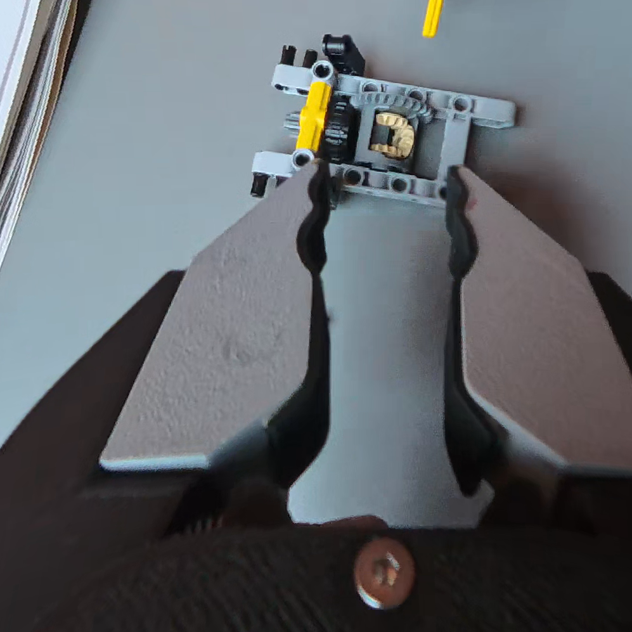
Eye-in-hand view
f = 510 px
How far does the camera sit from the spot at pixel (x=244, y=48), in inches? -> 7.6 inches
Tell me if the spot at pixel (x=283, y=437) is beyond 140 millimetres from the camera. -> no
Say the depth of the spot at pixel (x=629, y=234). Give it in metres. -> 0.157 metres
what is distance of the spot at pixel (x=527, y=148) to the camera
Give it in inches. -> 6.6 inches
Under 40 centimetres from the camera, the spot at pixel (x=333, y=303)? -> yes
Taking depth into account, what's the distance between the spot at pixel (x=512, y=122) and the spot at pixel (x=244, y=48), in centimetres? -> 11.1 centimetres
